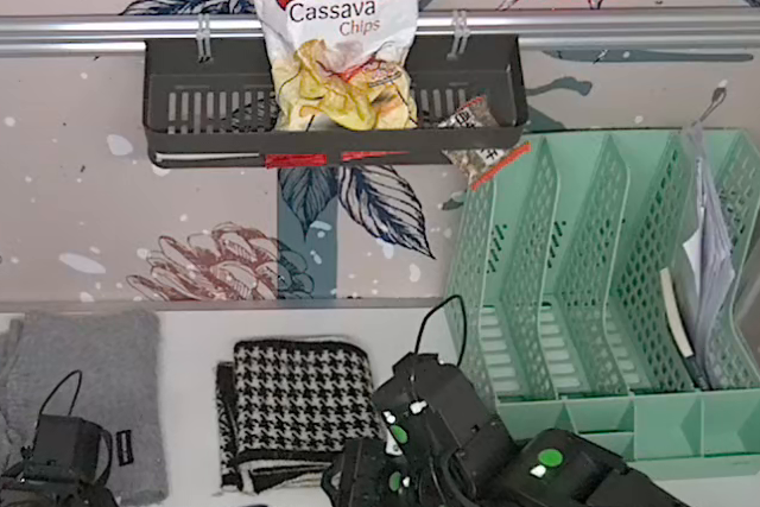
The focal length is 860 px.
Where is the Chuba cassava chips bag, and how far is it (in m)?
(343, 48), 0.866 m
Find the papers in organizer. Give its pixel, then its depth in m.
(696, 293), 0.942 m
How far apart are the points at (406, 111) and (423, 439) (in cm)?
43.5
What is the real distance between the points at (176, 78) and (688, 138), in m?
0.600
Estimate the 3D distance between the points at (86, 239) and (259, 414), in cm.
37.5
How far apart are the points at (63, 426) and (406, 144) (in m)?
0.459
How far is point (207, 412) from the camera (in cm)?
111.4
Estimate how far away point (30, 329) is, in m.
1.142
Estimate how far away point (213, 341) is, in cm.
119.3
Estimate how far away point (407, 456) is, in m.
0.626
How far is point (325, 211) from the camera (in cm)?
118.6
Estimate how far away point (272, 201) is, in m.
1.167
